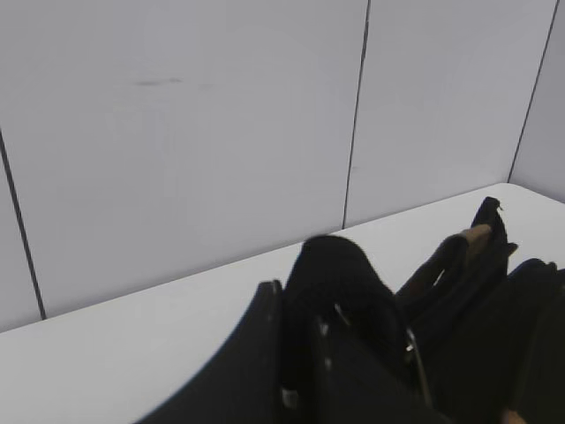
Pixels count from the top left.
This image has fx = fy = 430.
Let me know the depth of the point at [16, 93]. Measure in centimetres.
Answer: approx. 38.1 centimetres
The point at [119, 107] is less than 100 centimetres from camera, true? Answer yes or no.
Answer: yes
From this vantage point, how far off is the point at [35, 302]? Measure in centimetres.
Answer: approx. 48.4 centimetres
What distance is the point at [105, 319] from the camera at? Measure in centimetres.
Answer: approx. 49.6 centimetres
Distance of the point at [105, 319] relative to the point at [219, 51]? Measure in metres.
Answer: approx. 0.322 metres
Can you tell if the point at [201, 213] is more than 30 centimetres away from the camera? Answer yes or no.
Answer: yes
